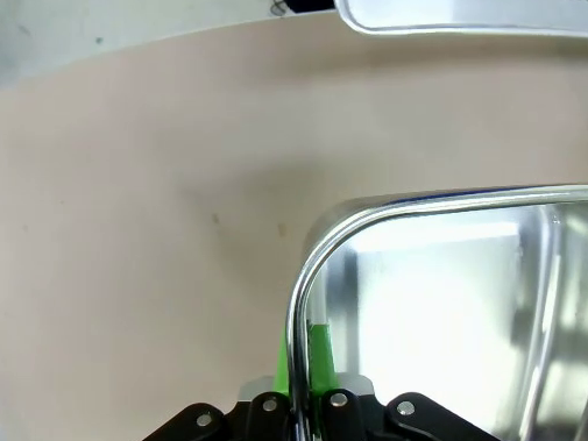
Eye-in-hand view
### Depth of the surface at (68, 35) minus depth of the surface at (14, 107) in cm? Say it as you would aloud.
eighty-five centimetres

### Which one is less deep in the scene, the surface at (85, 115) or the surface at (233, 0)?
the surface at (85, 115)

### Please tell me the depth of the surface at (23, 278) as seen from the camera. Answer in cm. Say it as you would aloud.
thirty-six centimetres

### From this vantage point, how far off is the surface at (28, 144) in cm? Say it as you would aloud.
thirty-five centimetres

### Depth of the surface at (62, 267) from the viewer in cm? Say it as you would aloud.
thirty-six centimetres

